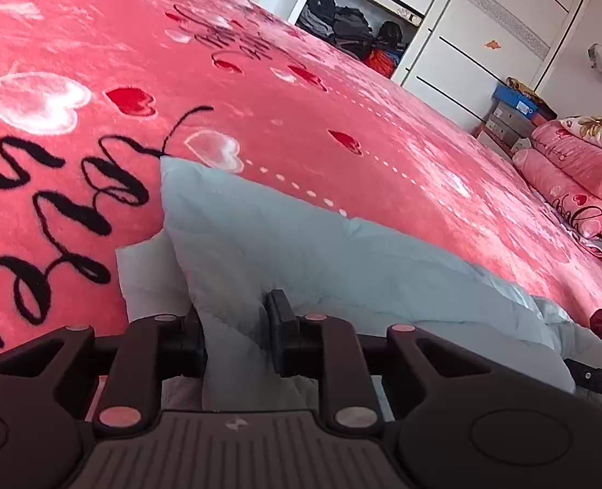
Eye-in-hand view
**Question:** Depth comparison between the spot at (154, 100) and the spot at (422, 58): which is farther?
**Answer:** the spot at (422, 58)

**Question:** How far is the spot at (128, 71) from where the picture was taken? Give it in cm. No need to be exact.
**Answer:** 38cm

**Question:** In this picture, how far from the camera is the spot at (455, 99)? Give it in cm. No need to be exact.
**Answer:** 236cm

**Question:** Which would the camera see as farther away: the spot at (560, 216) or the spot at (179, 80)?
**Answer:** the spot at (560, 216)

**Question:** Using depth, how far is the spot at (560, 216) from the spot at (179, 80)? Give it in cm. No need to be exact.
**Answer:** 122cm

